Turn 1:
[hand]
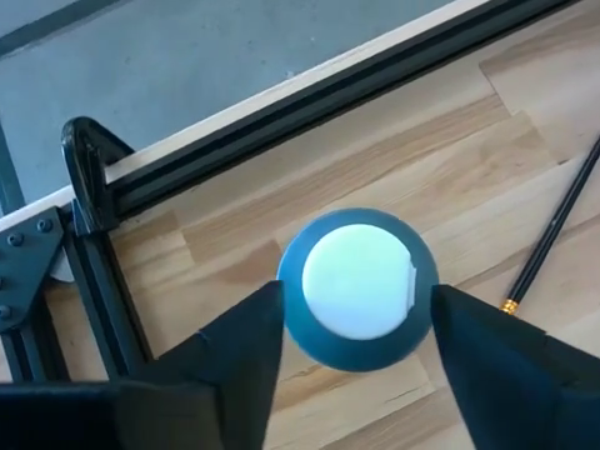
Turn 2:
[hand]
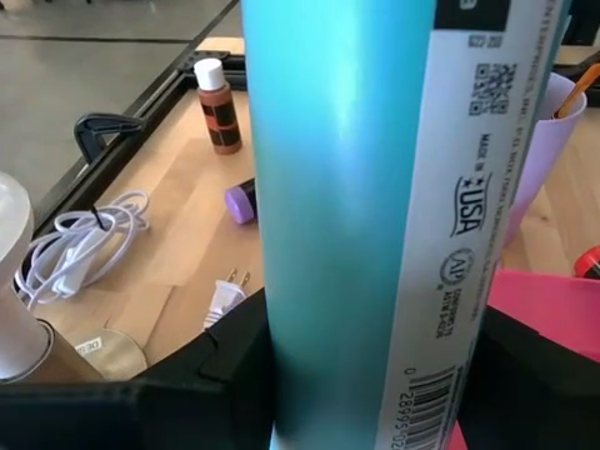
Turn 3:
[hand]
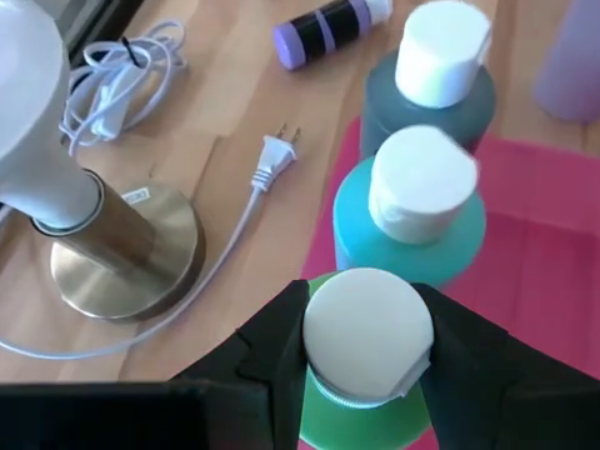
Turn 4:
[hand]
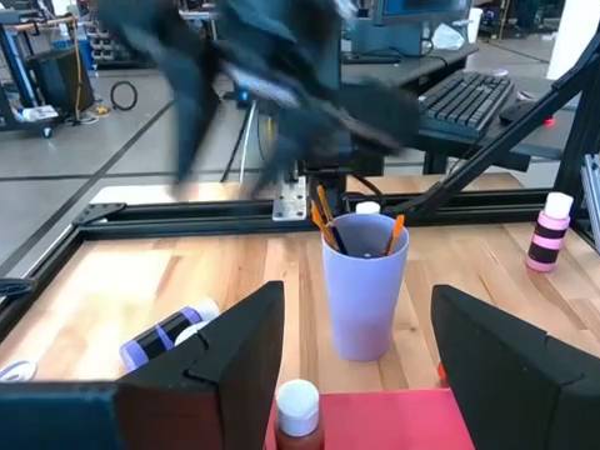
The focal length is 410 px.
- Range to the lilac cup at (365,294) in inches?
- about 13.6 in
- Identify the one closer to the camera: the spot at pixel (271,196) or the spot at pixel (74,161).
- the spot at pixel (271,196)
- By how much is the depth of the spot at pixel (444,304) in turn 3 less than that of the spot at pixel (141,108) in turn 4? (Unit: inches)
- 166.9 in
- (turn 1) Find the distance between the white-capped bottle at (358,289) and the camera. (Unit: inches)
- about 3.9 in
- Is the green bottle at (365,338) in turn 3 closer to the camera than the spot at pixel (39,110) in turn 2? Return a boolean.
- true
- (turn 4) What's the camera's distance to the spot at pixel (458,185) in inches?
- about 22.4 in
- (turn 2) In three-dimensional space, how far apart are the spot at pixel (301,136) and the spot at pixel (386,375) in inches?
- about 1.6 in
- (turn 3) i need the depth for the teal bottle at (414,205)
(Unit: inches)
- about 3.9 in
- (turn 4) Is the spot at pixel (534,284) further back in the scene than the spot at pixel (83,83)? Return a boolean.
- false
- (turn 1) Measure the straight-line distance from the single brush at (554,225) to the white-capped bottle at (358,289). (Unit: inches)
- about 7.9 in
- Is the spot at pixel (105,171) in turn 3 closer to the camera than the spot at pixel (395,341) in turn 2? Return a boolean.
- false
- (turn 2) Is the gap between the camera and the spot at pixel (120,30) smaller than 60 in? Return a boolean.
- false
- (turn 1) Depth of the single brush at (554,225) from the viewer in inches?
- about 9.5 in
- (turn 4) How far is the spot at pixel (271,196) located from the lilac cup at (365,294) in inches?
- about 13.3 in
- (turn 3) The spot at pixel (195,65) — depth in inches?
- about 13.7 in
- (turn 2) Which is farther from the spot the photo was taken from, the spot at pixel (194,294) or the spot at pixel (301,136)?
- the spot at pixel (194,294)
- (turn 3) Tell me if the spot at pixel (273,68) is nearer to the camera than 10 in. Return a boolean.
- false
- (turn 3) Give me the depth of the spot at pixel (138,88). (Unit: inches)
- about 12.1 in
